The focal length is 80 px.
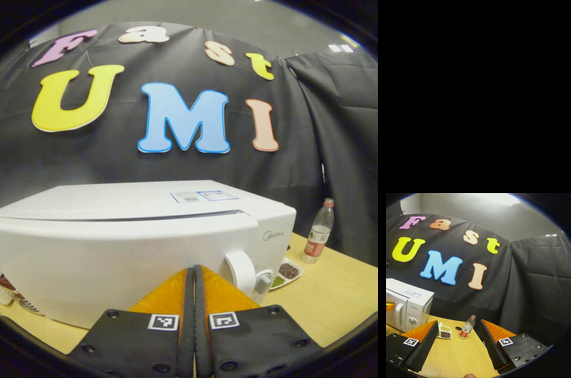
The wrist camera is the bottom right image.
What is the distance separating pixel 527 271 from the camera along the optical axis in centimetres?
73.0

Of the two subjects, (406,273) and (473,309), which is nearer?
(406,273)

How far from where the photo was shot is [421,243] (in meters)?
0.54

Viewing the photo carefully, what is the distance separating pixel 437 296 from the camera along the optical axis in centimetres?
65.0

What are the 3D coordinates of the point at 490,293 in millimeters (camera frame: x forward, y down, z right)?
(857, 95, 131)

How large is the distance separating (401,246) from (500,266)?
1081mm

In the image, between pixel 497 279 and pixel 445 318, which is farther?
pixel 497 279

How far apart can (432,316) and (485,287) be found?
0.59m

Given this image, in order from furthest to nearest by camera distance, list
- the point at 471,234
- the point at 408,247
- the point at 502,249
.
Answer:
the point at 502,249, the point at 471,234, the point at 408,247

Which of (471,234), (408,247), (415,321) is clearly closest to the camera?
(415,321)

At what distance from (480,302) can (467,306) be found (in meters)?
0.14

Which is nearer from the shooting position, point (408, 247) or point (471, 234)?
point (408, 247)

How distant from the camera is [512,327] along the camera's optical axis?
2.171 feet

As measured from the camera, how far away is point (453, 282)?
70.8 cm

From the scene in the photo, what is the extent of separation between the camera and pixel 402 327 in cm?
22.0

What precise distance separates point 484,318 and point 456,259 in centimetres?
75.3

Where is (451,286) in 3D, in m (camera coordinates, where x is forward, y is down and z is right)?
(0.700, 0.011, -0.246)

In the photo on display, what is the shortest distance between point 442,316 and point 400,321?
48.1 centimetres

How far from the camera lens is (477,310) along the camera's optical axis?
823 millimetres

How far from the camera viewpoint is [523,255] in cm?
79.4

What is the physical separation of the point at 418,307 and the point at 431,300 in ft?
0.66

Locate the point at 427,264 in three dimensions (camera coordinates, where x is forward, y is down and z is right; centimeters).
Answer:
(59.3, -21.3, -42.9)

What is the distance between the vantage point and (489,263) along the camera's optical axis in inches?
33.82
